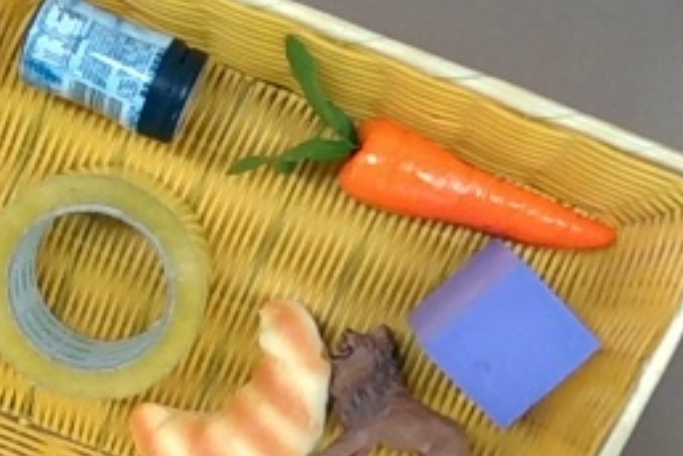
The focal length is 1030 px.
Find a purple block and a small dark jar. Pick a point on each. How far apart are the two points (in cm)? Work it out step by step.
Purple block: pixel (506, 332), depth ~ 47.6 cm
Small dark jar: pixel (109, 67), depth ~ 46.5 cm
Offset across the image ~ 21.9 cm
Depth offset = 47.6 - 46.5 = 1.1 cm
Straight-line distance = sqrt(offset across the image**2 + depth offset**2) = sqrt(21.9**2 + 1.1**2) = 21.9 cm
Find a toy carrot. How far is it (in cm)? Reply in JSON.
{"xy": [461, 181], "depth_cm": 49.1}
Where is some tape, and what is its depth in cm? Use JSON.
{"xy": [93, 285], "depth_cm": 54.4}
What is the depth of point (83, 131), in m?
0.524
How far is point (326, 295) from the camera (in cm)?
53.8
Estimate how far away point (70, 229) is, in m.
0.537
